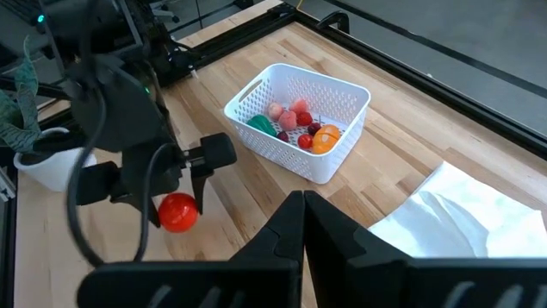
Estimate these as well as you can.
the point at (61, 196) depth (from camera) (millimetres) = 513
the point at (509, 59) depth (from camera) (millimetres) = 1793
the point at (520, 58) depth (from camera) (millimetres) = 1786
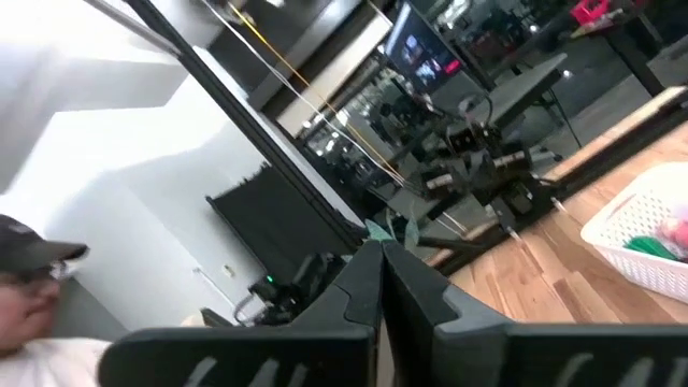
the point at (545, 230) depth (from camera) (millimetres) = 697
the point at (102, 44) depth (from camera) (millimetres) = 2507
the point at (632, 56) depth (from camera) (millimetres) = 2355
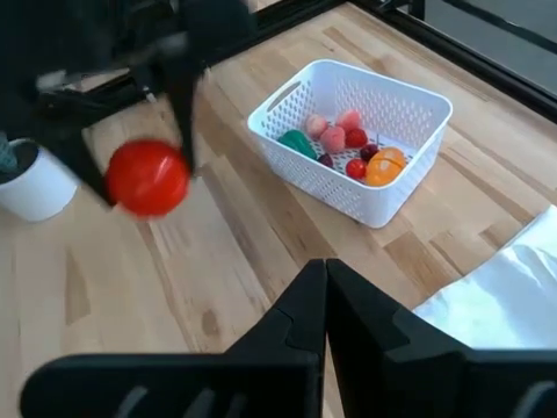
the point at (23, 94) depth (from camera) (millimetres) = 198
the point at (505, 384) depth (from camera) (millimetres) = 35
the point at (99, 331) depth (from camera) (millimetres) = 418
